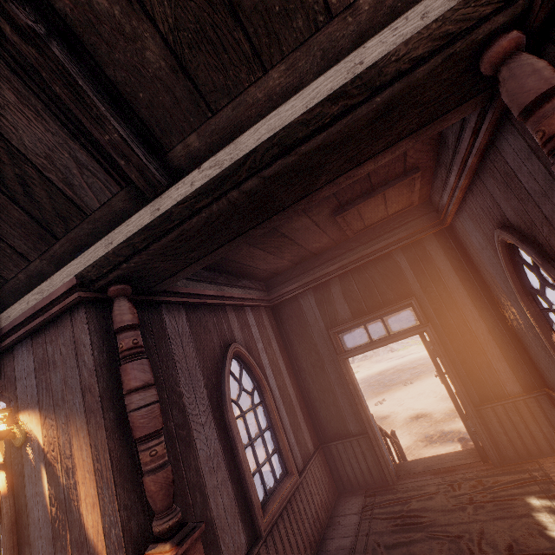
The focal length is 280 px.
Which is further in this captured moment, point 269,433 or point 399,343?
point 399,343

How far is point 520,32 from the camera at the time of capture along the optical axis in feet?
4.83

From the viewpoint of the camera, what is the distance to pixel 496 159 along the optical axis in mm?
2564

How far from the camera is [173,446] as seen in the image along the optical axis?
9.14ft

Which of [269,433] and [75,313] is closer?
[75,313]

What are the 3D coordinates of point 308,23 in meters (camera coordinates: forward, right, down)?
(1.78, 0.20, -1.63)

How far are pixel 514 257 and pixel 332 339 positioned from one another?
126 inches

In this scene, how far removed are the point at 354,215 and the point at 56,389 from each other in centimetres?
427

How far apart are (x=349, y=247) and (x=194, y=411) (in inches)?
158

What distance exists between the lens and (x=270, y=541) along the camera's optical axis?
3.28 meters

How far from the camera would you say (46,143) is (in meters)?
2.27

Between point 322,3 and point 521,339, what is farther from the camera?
point 521,339

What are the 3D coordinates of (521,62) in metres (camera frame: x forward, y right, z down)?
(1.44, 1.27, -1.12)

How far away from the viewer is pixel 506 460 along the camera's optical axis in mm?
4234

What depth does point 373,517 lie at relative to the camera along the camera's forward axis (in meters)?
4.14

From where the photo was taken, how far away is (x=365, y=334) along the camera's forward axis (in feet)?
115

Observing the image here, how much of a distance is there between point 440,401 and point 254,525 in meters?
10.2

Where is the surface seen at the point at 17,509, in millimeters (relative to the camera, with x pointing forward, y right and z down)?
(2695, -2523, 2253)

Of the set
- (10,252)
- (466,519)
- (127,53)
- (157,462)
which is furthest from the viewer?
(466,519)

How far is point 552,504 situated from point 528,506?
24 centimetres

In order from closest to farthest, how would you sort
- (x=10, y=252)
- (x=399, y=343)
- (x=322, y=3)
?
1. (x=322, y=3)
2. (x=10, y=252)
3. (x=399, y=343)

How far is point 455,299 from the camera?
478cm

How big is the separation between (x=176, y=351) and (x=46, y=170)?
219 cm
